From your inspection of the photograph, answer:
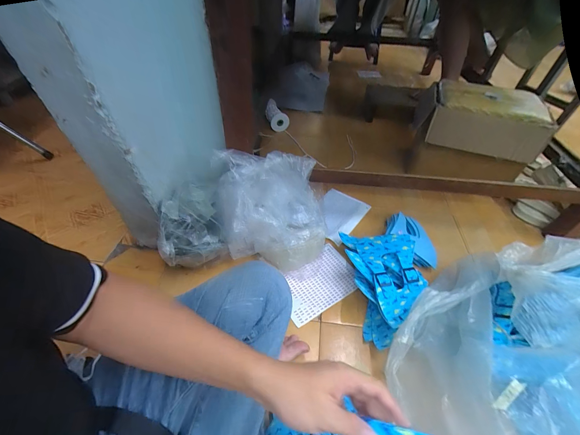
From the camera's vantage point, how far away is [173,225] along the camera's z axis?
590 millimetres

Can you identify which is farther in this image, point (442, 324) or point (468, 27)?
point (468, 27)

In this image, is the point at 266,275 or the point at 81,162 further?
the point at 81,162

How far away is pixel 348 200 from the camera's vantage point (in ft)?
2.806

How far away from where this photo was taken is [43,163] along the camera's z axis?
102.1cm

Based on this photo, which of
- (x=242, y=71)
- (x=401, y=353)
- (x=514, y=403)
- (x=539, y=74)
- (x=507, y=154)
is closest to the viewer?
(x=514, y=403)

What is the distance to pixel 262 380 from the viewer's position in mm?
252

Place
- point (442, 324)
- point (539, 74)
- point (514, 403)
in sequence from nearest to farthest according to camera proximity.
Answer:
point (514, 403) → point (442, 324) → point (539, 74)

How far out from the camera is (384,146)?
134.3 centimetres

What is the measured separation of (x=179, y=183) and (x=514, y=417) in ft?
2.242

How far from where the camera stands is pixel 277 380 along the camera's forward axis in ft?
0.829

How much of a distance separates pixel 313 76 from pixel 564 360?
5.384 ft

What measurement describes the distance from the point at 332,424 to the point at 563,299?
1.386 feet

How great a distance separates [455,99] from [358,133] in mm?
556

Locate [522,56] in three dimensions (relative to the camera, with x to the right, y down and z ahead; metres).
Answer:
(0.922, -0.637, 1.040)

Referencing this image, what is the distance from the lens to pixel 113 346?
27.8 centimetres

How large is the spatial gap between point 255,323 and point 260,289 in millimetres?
46

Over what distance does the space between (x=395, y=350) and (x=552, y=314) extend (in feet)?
0.794

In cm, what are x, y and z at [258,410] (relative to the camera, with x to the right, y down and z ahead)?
(-4.4, 26.7, 36.4)

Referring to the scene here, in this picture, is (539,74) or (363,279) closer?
(363,279)

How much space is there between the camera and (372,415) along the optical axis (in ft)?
0.899

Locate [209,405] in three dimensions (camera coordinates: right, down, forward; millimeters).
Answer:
(-109, 255, 357)

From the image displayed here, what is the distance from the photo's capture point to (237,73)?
59.4cm
